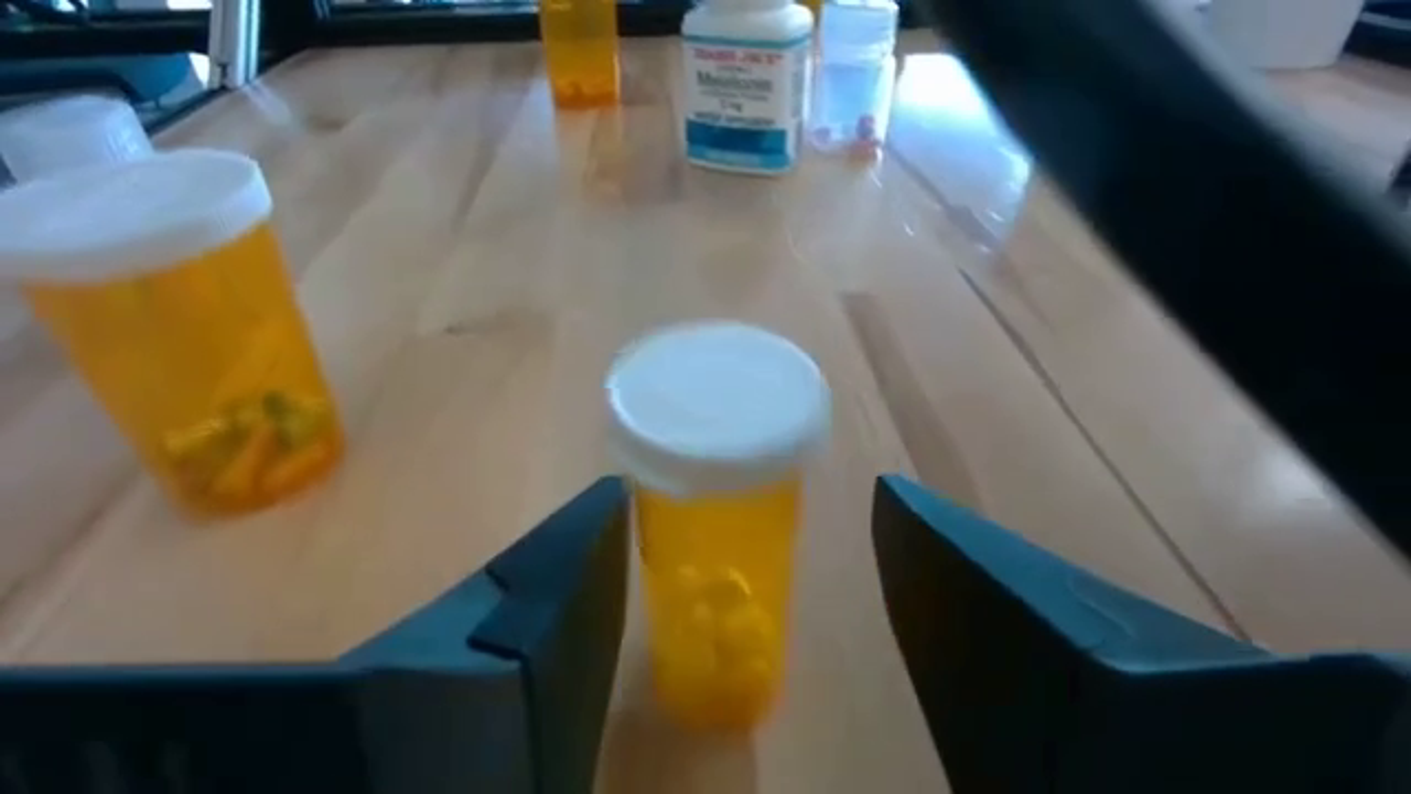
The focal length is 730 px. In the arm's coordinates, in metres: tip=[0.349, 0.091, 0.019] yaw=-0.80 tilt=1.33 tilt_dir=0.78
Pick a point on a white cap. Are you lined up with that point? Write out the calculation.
White cap: at (717, 389)
Going straight down, the gripper lands at: (779, 524)
Error right in the image ≈ -0.008 m
Error up in the image ≈ -0.007 m (measured parallel to the ground, though from here the point appears above the landing spot)
Image right, in the arm's axes = (cos(yaw), sin(yaw)) = (cos(-0.80), sin(-0.80)) = (0.697, -0.717)
Image up, in the arm's axes = (-sin(yaw), cos(yaw)) = (0.717, 0.697)
Move = error right × image right + error up × image up = -0.008 × (0.697, -0.717) + (-0.007) × (0.717, 0.697) = (-0.011, 0.001) m
Target = tip + move = (0.349, 0.091) + (-0.011, 0.001) = (0.338, 0.092) m
Distance to move = √((-0.011)² + 0.001²) = 0.011 m
Lined up (within 0.02 m)? 0.011 < 0.02, so yes
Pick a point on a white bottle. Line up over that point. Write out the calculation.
White bottle: at (746, 36)
Going straight down, the gripper lands at: (779, 524)
Error right in the image ≈ 0.003 m
Error up in the image ≈ 0.224 m
Image right, in the arm's axes = (cos(yaw), sin(yaw)) = (cos(-0.80), sin(-0.80)) = (0.697, -0.717)
Image up, in the arm's axes = (-sin(yaw), cos(yaw)) = (0.717, 0.697)
Move = error right × image right + error up × image up = 0.003 × (0.697, -0.717) + 0.224 × (0.717, 0.697) = (0.163, 0.154) m
Target = tip + move = (0.349, 0.091) + (0.163, 0.154) = (0.512, 0.245) m
Distance to move = √(0.163² + 0.154²) = 0.224 m
Lined up to begin with (within 0.02 m)? 0.224 ≥ 0.02, so no
